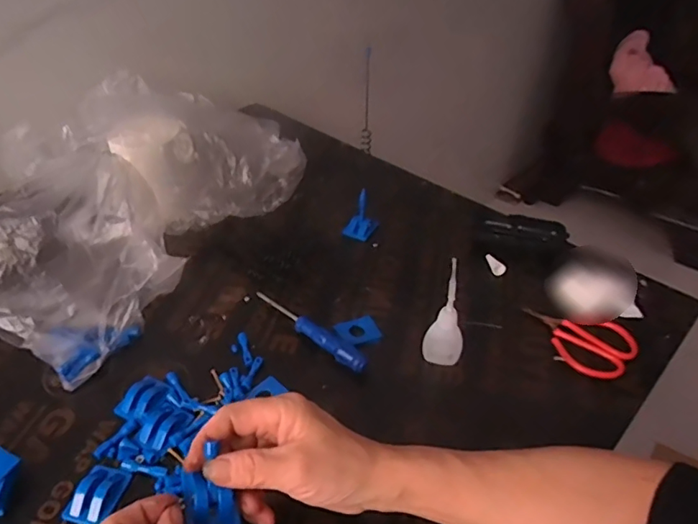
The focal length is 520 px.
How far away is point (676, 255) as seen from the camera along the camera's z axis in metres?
1.81

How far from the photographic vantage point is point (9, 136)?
0.69m

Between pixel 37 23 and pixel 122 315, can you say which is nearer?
pixel 122 315

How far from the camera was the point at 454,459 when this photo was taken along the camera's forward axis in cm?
35.5

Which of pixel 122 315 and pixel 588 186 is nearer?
pixel 122 315

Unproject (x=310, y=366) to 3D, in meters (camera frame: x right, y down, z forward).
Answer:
(-0.038, 0.101, 0.500)

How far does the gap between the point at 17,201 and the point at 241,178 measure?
254 millimetres

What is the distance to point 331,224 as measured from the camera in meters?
0.68

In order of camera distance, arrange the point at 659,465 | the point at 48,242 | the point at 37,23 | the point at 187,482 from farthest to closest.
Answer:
1. the point at 37,23
2. the point at 48,242
3. the point at 659,465
4. the point at 187,482

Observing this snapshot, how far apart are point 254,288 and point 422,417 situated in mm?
236

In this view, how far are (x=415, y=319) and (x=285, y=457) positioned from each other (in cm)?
24.6

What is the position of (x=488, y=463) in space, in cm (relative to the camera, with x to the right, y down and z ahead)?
(9.6, 13.8, 35.7)

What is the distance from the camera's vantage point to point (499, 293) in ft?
1.90

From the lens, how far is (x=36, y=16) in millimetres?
751

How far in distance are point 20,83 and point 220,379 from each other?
609mm

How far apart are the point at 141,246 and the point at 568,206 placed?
5.889 feet

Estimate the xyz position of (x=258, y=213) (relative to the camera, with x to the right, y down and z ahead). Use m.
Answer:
(-0.122, -0.065, 0.692)

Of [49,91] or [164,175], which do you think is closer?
[164,175]

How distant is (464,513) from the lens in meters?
0.34

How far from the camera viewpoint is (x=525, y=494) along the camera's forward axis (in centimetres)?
34.2

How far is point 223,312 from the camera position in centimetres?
55.4

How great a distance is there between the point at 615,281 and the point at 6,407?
2.056 ft

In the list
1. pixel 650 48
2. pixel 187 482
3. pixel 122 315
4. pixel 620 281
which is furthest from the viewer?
pixel 650 48
